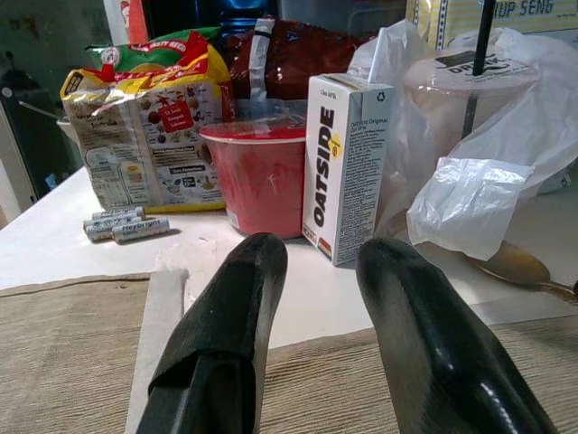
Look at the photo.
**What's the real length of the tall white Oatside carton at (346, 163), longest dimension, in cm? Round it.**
It's about 12 cm long.

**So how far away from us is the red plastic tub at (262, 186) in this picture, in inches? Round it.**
The camera is 11 in from the red plastic tub at (262, 186).

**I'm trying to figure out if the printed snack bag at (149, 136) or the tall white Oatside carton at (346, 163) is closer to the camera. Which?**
Pretty sure it's the tall white Oatside carton.

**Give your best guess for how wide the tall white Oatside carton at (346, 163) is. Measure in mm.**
Somewhere near 55 mm.

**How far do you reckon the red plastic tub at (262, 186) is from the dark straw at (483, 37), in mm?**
About 173 mm apart.

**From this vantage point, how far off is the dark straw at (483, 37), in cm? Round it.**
Close to 21 cm.

